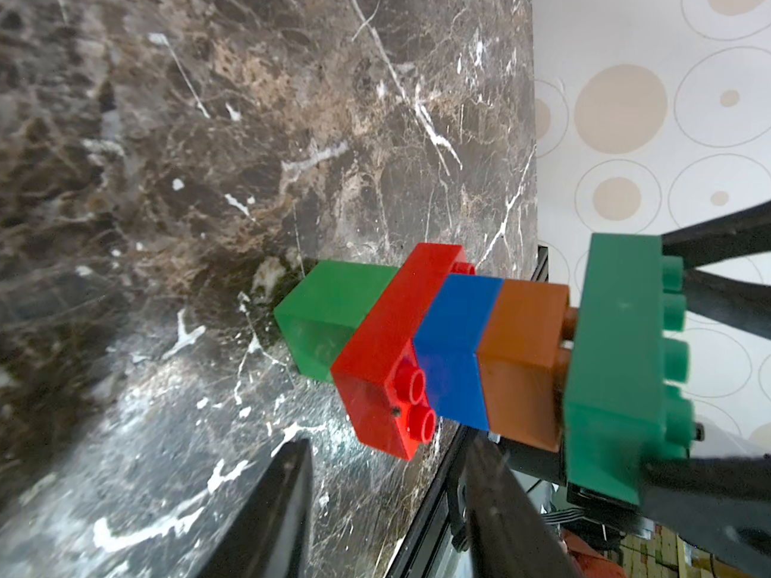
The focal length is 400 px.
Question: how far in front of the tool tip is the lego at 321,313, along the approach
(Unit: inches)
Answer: About 2 in along the axis.

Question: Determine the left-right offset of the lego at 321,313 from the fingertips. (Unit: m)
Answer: Should be 0.02 m left.

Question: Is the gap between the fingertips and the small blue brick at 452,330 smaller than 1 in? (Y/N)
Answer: N

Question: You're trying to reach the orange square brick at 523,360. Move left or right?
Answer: I'd say right.

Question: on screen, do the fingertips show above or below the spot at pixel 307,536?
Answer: In the frame, the fingertips are above the spot at pixel 307,536.

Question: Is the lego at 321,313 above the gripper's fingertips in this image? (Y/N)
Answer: Y.

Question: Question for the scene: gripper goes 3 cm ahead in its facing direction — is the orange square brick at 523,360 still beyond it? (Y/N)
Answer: N

